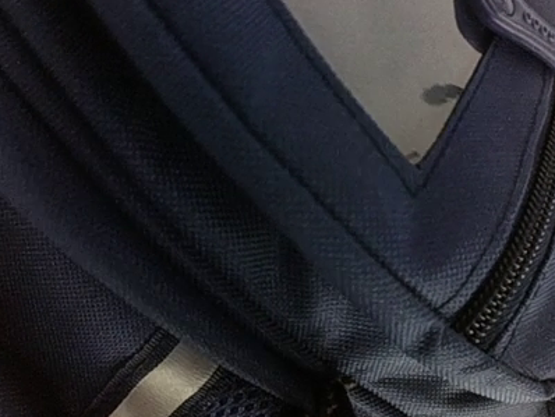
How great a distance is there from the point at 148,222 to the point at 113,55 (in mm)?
26

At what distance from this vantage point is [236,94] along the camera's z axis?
0.072 meters

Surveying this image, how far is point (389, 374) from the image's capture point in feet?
0.294

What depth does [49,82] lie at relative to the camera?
0.064 metres

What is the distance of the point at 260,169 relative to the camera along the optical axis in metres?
0.075

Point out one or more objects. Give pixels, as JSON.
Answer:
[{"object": "closed zipper", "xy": [529, 234]}]

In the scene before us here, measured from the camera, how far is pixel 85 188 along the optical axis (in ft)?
0.229

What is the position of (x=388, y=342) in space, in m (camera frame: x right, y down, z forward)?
(0.021, 0.026, 0.087)

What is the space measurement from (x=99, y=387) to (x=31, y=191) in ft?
0.140

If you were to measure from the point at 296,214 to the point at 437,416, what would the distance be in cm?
5.8

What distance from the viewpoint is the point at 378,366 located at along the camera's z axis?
0.290 ft

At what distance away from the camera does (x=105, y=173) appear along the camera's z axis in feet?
0.227

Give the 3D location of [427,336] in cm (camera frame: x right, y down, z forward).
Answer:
(2.9, 2.5, 8.7)

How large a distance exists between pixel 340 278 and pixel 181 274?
0.090 feet

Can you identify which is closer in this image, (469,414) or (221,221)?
(221,221)

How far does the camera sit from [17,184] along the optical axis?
6.6 centimetres

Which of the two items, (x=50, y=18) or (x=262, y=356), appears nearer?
(x=50, y=18)
